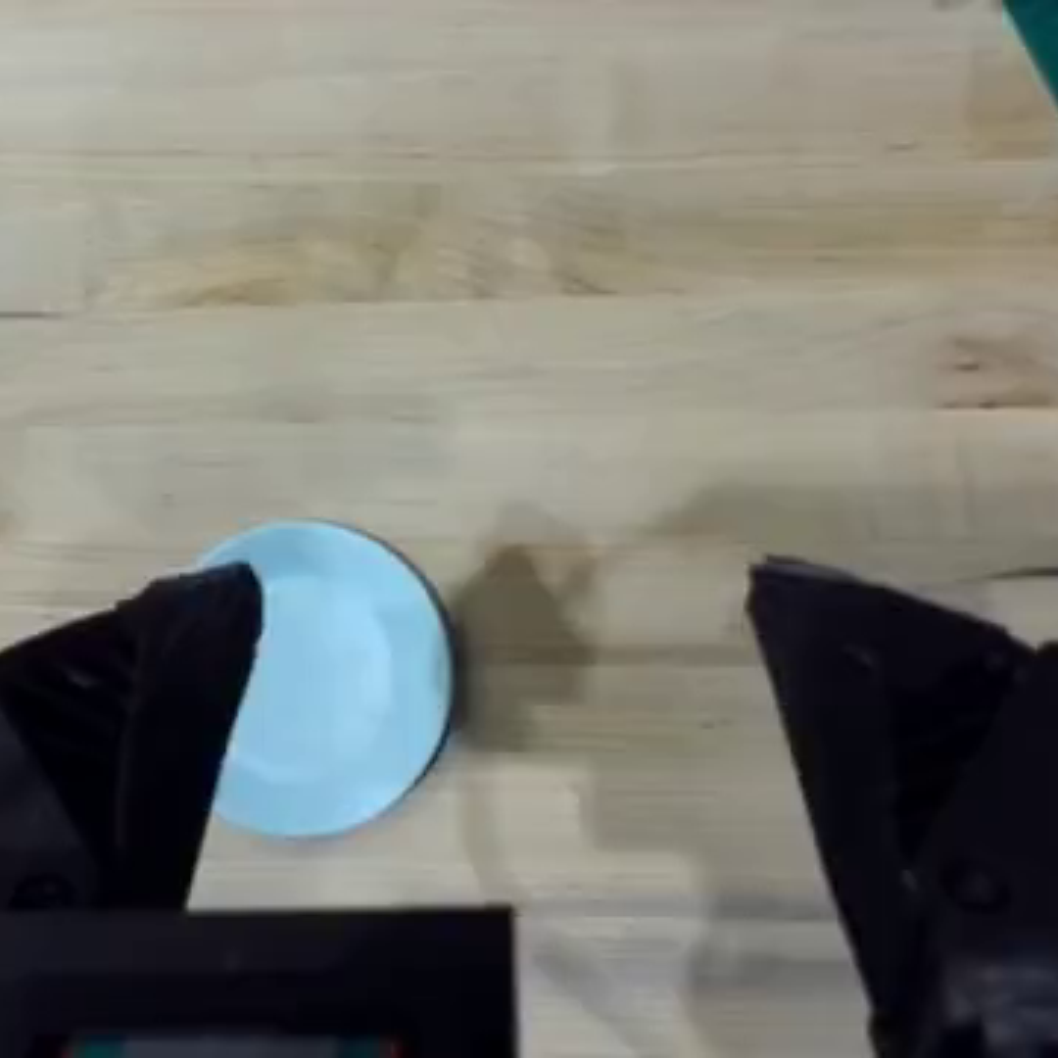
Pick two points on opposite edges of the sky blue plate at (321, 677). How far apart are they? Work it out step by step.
True size ≈ 11.3 cm
Opposite edges: (320, 521), (339, 832)
Size in the image = √((339 - 320)² + (832 - 521)²) = 312 px
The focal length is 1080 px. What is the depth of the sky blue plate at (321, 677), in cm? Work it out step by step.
Distance = focal length · true size / size in the image = 1080 · 11.3 / 312 = 39.1 cm
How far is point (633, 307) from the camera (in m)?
0.398
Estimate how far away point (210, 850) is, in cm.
40.0
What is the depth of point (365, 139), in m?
0.416
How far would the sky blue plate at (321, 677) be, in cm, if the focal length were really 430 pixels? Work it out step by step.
Distance = focal length · true size / size in the image = 430 · 11.3 / 312 = 15.6 cm
